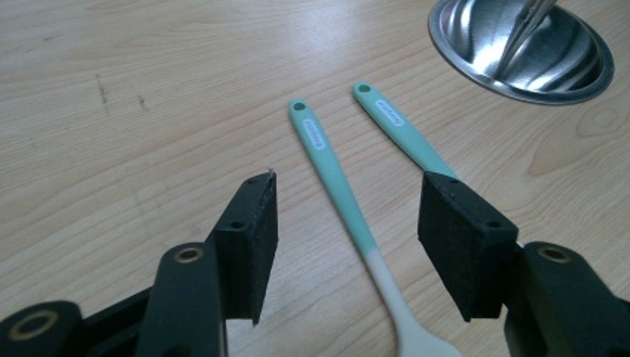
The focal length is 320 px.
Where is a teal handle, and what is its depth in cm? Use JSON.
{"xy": [385, 115], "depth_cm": 20.4}
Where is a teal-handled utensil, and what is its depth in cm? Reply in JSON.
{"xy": [418, 342], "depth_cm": 14.1}
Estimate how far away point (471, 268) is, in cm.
7.4
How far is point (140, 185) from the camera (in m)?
0.18
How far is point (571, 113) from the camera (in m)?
0.23
